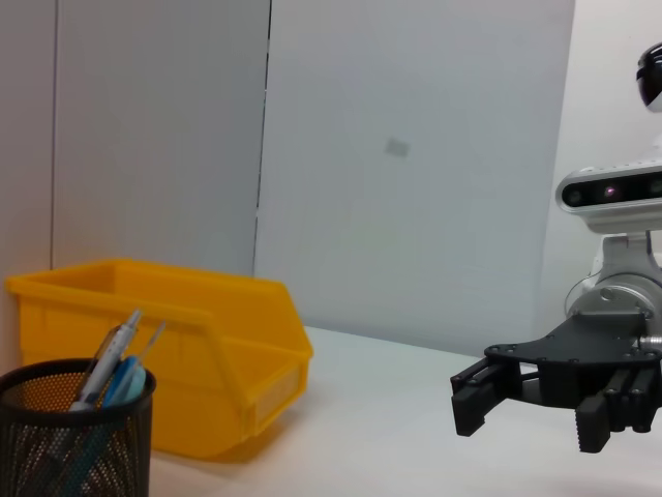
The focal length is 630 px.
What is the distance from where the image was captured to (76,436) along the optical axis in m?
0.306

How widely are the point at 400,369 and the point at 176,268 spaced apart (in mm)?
292

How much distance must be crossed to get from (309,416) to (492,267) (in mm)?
355

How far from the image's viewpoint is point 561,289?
7.403 feet

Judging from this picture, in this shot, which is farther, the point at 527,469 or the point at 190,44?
the point at 190,44

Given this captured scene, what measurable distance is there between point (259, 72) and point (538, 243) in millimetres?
425

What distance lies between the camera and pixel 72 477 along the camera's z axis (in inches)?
12.30

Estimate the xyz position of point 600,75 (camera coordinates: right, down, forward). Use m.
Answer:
(0.945, -0.603, 2.177)

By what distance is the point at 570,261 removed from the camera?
2.237 metres

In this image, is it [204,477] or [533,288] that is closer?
[204,477]

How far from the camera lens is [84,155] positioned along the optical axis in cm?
55.7

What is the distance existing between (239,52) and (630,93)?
5.928 feet

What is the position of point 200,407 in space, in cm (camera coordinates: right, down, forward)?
(-8.9, 11.3, 45.7)

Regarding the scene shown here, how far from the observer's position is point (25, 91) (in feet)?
1.608

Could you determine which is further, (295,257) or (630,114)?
(630,114)

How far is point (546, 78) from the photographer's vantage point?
0.770 m

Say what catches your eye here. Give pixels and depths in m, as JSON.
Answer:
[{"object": "trash can", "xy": [166, 351], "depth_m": 0.458}, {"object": "pen holder", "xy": [73, 434], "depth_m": 0.305}]

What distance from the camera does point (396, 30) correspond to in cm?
81.1
